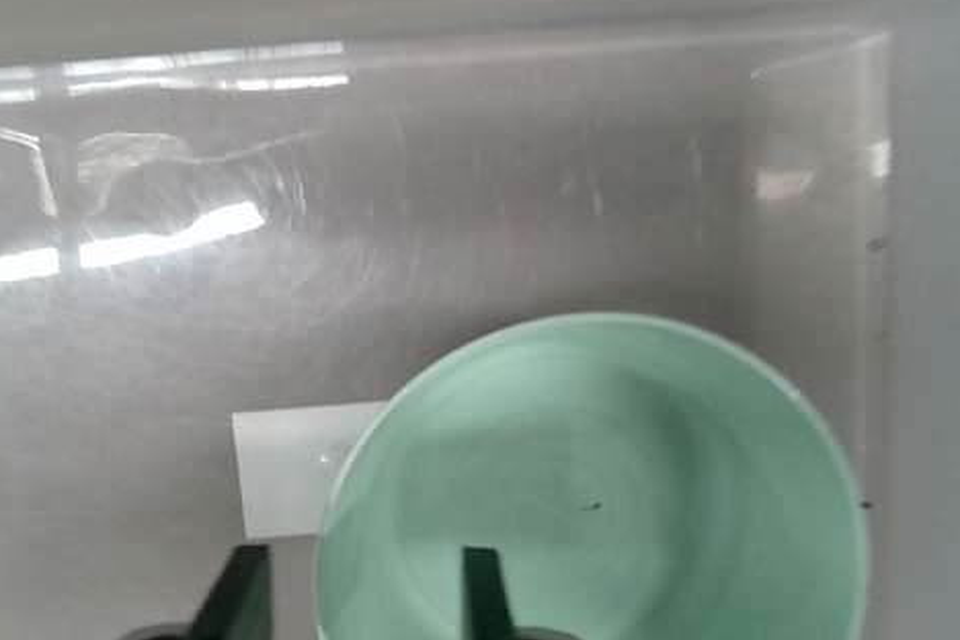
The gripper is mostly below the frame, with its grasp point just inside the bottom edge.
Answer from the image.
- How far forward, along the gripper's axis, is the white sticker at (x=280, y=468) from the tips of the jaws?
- About 51mm, forward only.
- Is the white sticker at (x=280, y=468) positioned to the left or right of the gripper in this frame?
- Easy: left.
